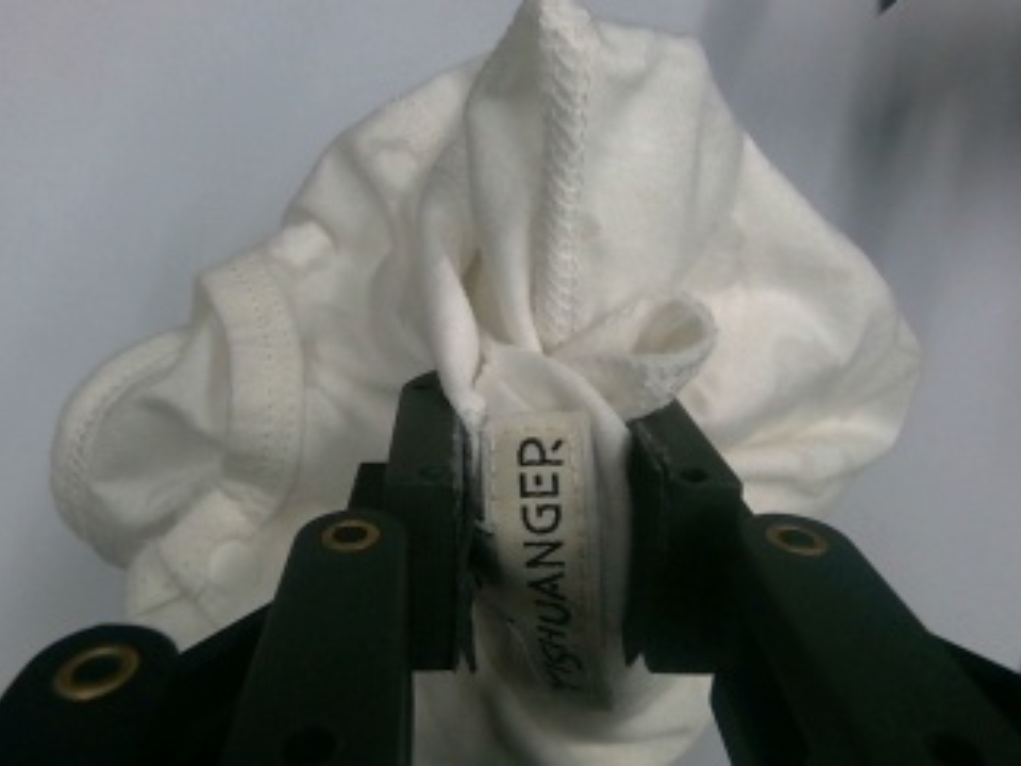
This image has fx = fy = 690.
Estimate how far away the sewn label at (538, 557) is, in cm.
8.6
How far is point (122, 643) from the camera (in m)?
0.060
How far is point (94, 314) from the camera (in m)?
0.251
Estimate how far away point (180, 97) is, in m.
0.279
